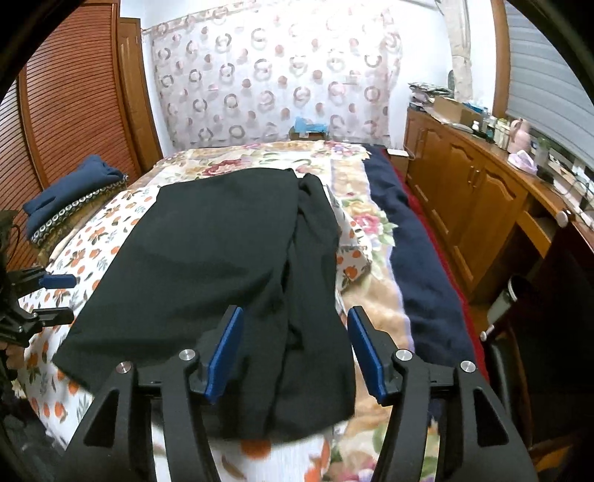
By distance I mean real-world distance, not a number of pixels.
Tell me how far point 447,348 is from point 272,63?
81.02 inches

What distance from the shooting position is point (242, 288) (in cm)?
17.7

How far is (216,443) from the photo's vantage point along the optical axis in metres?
0.119

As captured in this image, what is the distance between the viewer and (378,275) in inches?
21.19

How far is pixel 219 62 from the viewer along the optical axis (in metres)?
1.361

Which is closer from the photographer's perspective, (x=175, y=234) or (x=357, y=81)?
(x=175, y=234)

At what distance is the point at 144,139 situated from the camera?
1.622 m

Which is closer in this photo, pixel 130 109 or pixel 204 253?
pixel 204 253

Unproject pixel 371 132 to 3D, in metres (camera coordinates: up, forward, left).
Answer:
(1.018, 1.677, -0.622)

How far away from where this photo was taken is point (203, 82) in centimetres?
148.1

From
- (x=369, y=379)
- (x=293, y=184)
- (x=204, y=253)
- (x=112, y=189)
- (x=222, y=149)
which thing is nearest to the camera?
(x=369, y=379)

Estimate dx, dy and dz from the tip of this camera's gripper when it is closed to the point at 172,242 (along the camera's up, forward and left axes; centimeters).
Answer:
(5.0, 9.3, 13.1)

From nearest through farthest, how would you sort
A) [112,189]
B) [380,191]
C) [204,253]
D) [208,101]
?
1. [204,253]
2. [112,189]
3. [380,191]
4. [208,101]

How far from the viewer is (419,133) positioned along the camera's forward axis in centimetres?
142.7

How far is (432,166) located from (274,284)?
161.0cm

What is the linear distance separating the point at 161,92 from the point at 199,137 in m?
0.641

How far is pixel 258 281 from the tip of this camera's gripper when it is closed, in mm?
62

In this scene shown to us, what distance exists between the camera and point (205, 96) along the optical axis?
1580mm

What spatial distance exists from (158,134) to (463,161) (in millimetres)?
2516

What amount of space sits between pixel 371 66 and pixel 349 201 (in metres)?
1.435

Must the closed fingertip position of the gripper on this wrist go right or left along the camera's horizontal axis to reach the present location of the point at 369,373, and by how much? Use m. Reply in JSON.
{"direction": "right", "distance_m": 0.026}

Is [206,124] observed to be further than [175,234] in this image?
Yes

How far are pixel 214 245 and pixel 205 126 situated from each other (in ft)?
6.886

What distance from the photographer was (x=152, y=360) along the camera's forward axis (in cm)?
14.3

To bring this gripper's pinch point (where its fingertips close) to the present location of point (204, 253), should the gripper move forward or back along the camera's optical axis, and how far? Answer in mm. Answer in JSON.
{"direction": "forward", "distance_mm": 77}

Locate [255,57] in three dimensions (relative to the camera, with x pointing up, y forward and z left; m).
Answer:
(1.589, 1.343, 0.321)

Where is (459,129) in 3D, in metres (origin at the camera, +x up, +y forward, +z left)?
(0.754, 0.983, -0.971)
